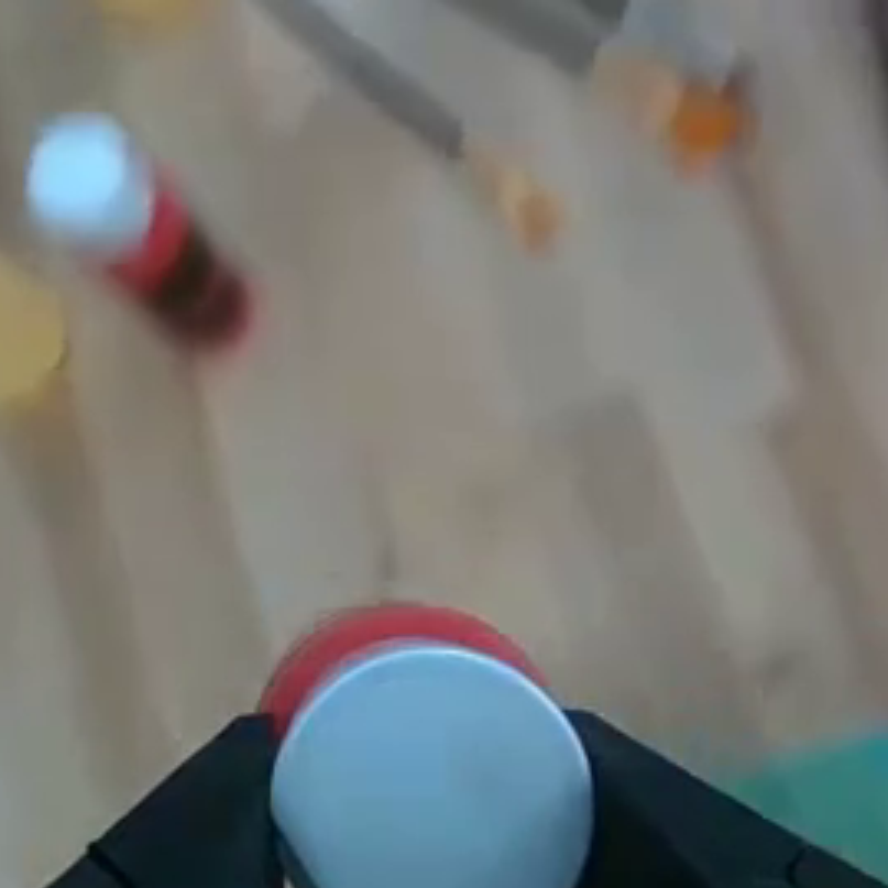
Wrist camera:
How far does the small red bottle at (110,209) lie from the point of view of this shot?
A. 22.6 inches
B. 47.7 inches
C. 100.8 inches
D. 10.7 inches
D.

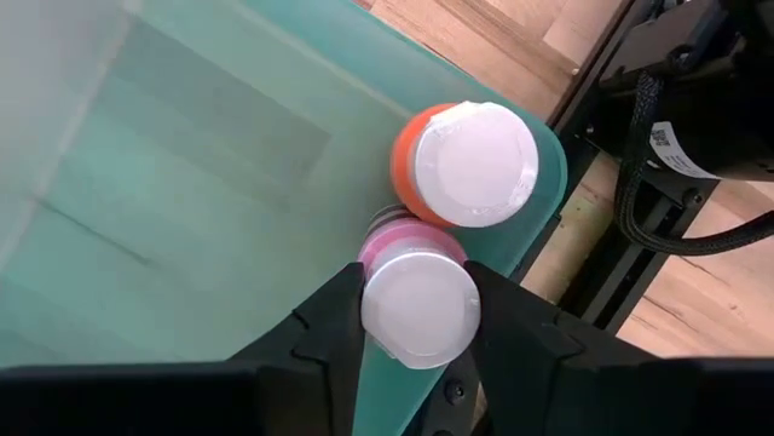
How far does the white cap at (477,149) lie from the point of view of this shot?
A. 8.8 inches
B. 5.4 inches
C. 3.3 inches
C.

